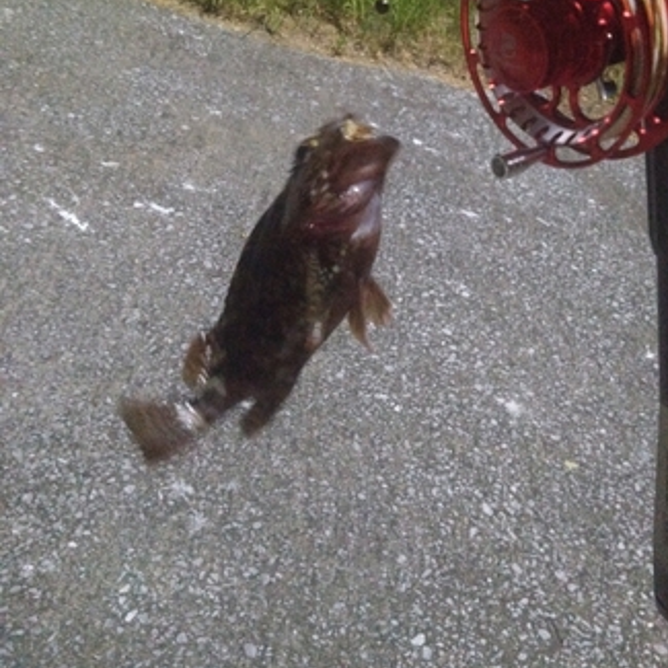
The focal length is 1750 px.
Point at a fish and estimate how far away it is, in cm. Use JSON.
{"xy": [284, 290], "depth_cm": 55.6}
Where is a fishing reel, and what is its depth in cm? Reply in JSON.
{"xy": [580, 27], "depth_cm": 53.2}
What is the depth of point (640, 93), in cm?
51.5
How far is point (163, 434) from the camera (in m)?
0.58
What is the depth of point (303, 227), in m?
0.53
